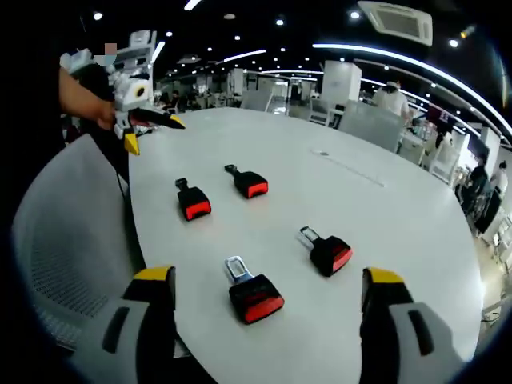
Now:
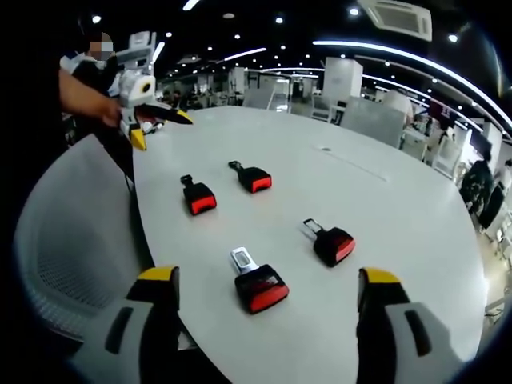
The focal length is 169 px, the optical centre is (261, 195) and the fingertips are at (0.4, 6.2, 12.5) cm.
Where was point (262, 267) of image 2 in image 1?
[256, 277]
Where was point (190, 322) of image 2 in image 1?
[185, 330]
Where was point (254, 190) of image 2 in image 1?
[249, 196]
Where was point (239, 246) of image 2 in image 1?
[234, 255]
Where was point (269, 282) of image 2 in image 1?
[264, 292]
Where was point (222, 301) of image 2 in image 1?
[216, 310]
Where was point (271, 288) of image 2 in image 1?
[266, 299]
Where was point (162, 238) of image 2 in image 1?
[155, 242]
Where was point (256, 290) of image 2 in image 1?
[251, 300]
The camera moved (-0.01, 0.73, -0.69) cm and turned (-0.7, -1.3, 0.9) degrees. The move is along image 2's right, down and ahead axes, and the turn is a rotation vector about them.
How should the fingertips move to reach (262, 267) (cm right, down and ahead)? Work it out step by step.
In image 1: (256, 277)
Lens distortion: small
With the camera's turn undone = (256, 277) rotated by (0.7, 1.3, -0.9) degrees = (261, 274)
Parallax in y = 274 - 267 = 7 px, too small to triangulate
Depth by eye ≈ 18.6 cm
Right of the camera ≈ 0.0 cm
Down from the camera ≈ 8.4 cm
Offset = (right, down, depth) - fingertips = (0.0, 8.4, 18.6) - (0.4, 6.2, 12.5) = (-0.4, 2.2, 6.1) cm
Between the fingers? no
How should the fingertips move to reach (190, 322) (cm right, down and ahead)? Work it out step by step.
In image 1: (185, 330)
Lens distortion: too large to triangulate
Depth by eye ≈ 13.9 cm
Right of the camera ≈ -8.1 cm
Down from the camera ≈ 14.5 cm
Offset = (right, down, depth) - fingertips = (-8.1, 14.5, 13.9) - (0.4, 6.2, 12.5) = (-8.5, 8.3, 1.4) cm
Between the fingers? no
